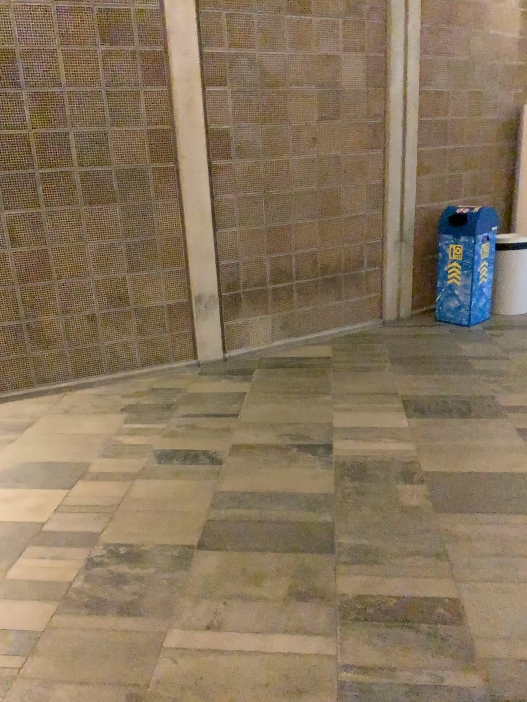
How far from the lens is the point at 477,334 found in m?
4.94

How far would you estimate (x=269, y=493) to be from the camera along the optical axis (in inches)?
114

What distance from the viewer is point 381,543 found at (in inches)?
97.2

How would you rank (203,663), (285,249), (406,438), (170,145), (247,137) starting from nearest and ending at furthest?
(203,663), (406,438), (170,145), (247,137), (285,249)

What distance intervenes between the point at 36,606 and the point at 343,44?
14.5ft

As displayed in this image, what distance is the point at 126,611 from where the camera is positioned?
85.6 inches

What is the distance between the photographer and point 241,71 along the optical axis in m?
4.30

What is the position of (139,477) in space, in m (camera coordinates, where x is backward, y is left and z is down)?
(-3.11, 0.65, 0.72)

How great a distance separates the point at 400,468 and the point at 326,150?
2.88 metres

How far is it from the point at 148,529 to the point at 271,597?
731 millimetres

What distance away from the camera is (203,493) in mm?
2936

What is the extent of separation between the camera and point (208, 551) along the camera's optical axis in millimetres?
2490

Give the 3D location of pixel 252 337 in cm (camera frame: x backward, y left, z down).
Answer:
(-494, 8, -5)

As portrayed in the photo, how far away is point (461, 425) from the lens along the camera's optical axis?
137 inches

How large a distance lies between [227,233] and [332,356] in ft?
4.24

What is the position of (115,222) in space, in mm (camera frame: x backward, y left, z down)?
(-4211, 1064, -878)

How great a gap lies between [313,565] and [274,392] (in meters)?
1.84

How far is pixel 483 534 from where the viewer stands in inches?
97.7

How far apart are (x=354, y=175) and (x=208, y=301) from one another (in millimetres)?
1680

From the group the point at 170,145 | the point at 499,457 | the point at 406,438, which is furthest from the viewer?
the point at 170,145

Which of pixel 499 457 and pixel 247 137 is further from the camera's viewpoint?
pixel 247 137

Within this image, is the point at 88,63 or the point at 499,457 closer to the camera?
the point at 499,457

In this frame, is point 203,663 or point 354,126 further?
point 354,126
